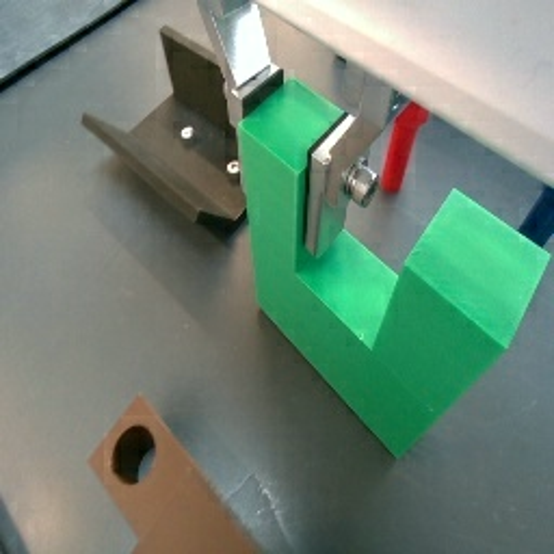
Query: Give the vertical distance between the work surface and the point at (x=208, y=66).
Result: 45 mm
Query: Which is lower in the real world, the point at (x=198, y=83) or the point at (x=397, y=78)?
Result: The point at (x=198, y=83)
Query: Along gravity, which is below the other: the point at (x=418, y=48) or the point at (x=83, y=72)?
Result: The point at (x=83, y=72)
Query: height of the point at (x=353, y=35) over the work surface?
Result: 140 mm
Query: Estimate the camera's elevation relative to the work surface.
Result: 181 mm
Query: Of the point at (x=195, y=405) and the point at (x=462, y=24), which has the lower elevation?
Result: The point at (x=195, y=405)
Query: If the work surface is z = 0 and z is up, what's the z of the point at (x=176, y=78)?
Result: 21 mm
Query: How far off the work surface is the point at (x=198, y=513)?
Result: 100 mm
